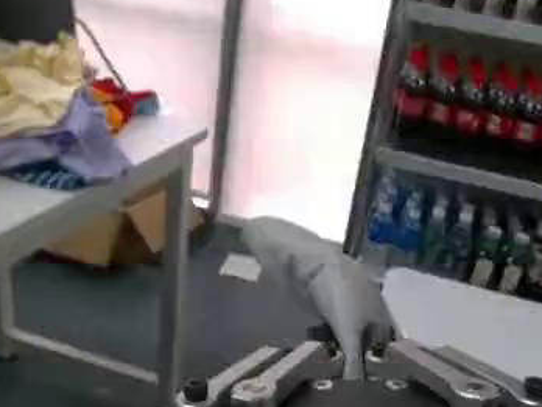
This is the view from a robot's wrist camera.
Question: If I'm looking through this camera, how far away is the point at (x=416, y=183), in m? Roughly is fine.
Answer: about 1.52 m

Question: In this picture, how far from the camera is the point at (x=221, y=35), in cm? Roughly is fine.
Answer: about 197 cm

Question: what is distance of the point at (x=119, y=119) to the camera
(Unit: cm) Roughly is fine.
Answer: about 98 cm

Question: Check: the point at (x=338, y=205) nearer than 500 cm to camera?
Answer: yep

